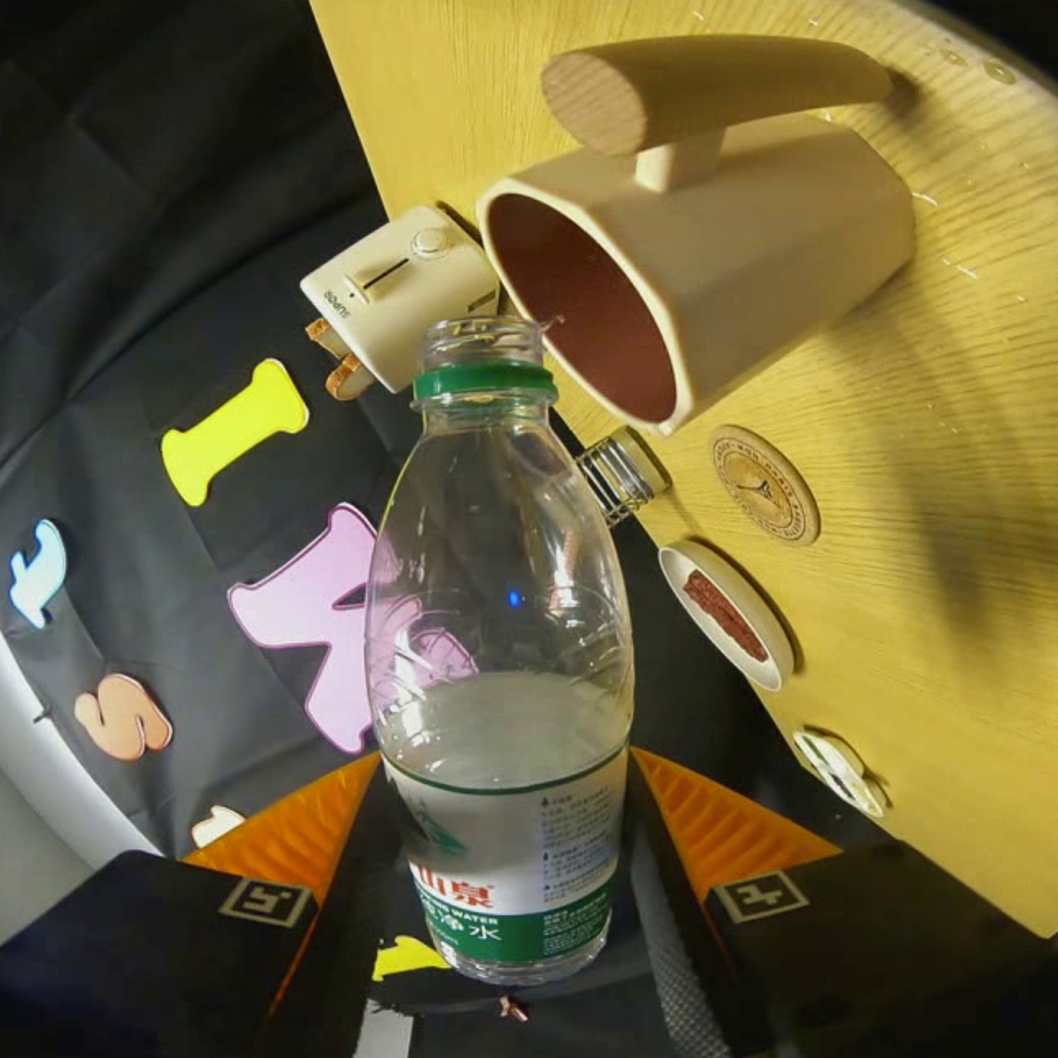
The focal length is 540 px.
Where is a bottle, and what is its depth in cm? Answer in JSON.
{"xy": [499, 648], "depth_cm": 10.0}
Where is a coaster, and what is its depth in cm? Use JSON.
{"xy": [765, 486], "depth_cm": 34.3}
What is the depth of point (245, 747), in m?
0.784
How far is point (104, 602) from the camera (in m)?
0.798
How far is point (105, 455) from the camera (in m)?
0.794
